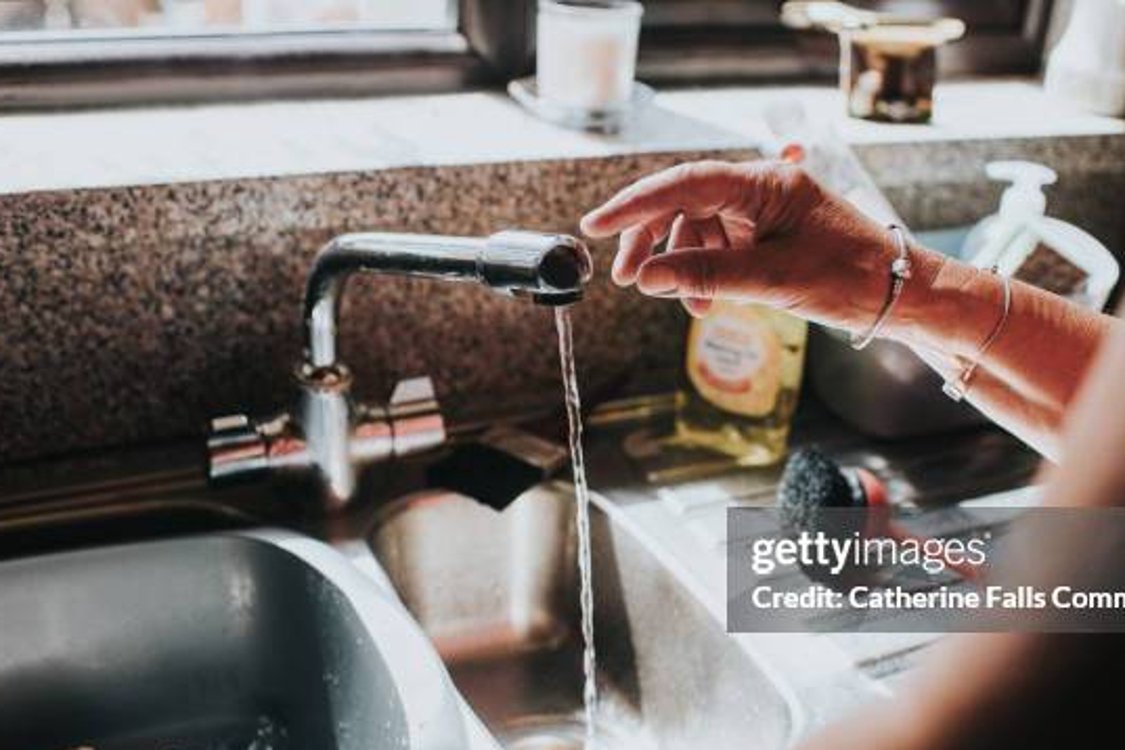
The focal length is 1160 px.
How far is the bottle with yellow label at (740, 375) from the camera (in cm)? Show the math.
Opposite edges: (764, 307), (737, 465)
Physical size ≈ 15.1 cm
Size in the image = √((764 − 737)² + (465 − 307)²) = 160 px
Depth = focal length × physical size ÷ size in the image = 1160 × 15.1 ÷ 160 = 109.5 cm
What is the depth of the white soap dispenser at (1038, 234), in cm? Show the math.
Opposite edges: (971, 229), (1117, 283)
Physical size ≈ 14.1 cm
Size in the image = √((1117 − 971)² + (283 − 229)²) = 156 px
Depth = focal length × physical size ÷ size in the image = 1160 × 14.1 ÷ 156 = 104.8 cm
